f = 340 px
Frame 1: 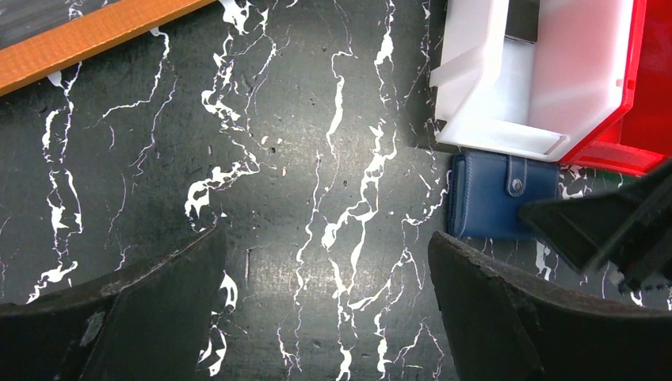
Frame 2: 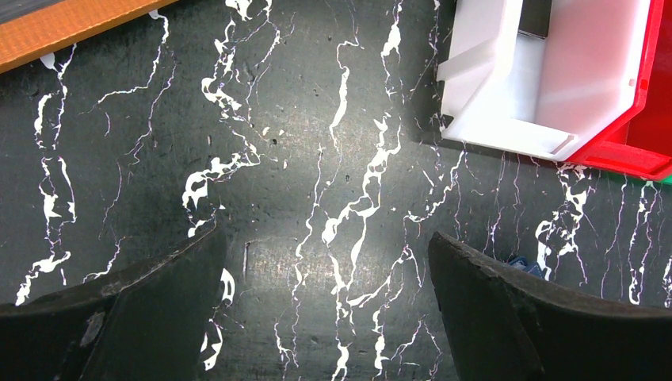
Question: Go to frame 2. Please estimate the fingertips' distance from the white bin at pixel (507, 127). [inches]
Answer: About 7.4 in.

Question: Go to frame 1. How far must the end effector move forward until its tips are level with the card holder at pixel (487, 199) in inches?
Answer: About 4.1 in.

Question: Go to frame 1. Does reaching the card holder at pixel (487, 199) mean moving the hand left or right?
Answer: Right.

